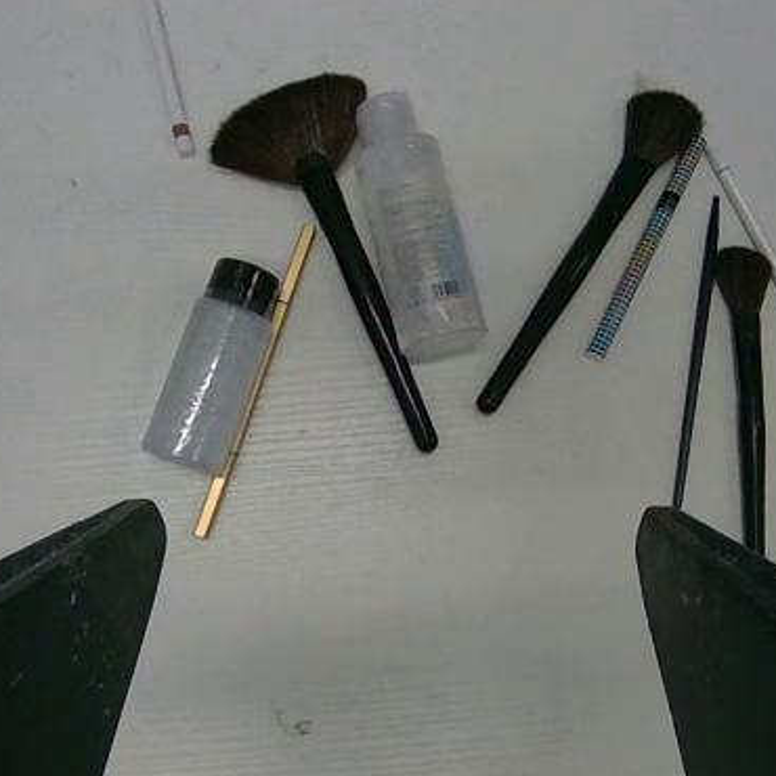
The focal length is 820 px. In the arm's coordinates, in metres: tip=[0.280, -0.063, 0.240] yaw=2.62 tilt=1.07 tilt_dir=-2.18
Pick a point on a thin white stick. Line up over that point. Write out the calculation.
Thin white stick: at (156, 26)
Where the gripper would land: (346, 553)
Offset right in the picture ≈ -0.096 m
Offset up in the picture ≈ 0.250 m
Picture right, in the arm's axes = (cos(yaw), sin(yaw)) = (cos(2.62), sin(2.62)) = (-0.867, 0.498)
Picture up, in the arm's axes = (-sin(yaw), cos(yaw)) = (-0.498, -0.867)
Move = offset right · picture right + offset up · picture up = -0.096 · (-0.867, 0.498) + 0.250 · (-0.498, -0.867) = (-0.041, -0.265) m
Target = tip + move = (0.280, -0.063) + (-0.041, -0.265) = (0.239, -0.328) m
Distance to move = √((-0.041)² + (-0.265)²) = 0.268 m
Lined up already (within 0.02 m)? 0.268 ≥ 0.02, so no
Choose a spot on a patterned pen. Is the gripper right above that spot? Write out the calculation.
Patterned pen: at (686, 162)
Where the gripper would land: (346, 553)
Offset right in the picture ≈ 0.166 m
Offset up in the picture ≈ 0.196 m
Picture right, in the arm's axes = (cos(yaw), sin(yaw)) = (cos(2.62), sin(2.62)) = (-0.867, 0.498)
Picture up, in the arm's axes = (-sin(yaw), cos(yaw)) = (-0.498, -0.867)
Move = offset right · picture right + offset up · picture up = 0.166 · (-0.867, 0.498) + 0.196 · (-0.498, -0.867) = (-0.242, -0.087) m
Target = tip + move = (0.280, -0.063) + (-0.242, -0.087) = (0.038, -0.150) m
Distance to move = √((-0.242)² + (-0.087)²) = 0.257 m
Lined up (within 0.02 m)? 0.257 ≥ 0.02, so no
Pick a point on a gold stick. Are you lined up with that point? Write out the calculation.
Gold stick: at (309, 233)
Where the gripper would land: (346, 553)
Offset right in the picture ≈ -0.021 m
Offset up in the picture ≈ 0.148 m
Picture right, in the arm's axes = (cos(yaw), sin(yaw)) = (cos(2.62), sin(2.62)) = (-0.867, 0.498)
Picture up, in the arm's axes = (-sin(yaw), cos(yaw)) = (-0.498, -0.867)
Move = offset right · picture right + offset up · picture up = -0.021 · (-0.867, 0.498) + 0.148 · (-0.498, -0.867) = (-0.055, -0.139) m
Target = tip + move = (0.280, -0.063) + (-0.055, -0.139) = (0.225, -0.202) m
Distance to move = √((-0.055)² + (-0.139)²) = 0.149 m
Lined up (within 0.02 m)? 0.149 ≥ 0.02, so no
